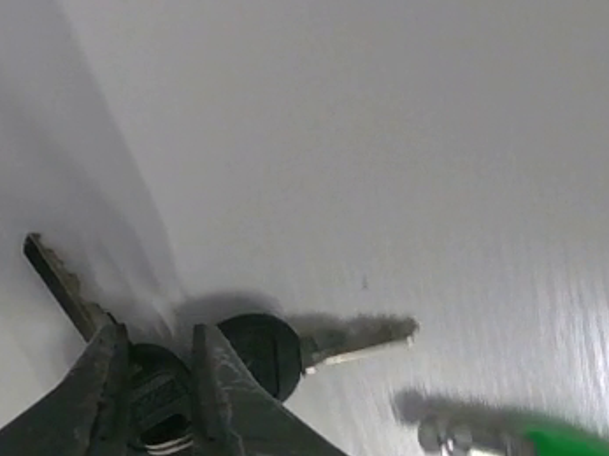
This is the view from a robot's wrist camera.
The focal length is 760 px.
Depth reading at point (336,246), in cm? ~16.6 cm.
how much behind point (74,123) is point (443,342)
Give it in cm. ~5.4 cm.
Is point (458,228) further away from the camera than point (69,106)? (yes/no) Yes.
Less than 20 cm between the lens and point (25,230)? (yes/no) Yes.
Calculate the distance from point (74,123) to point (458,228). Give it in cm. ~8.9 cm.
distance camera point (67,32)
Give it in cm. ~12.7 cm.
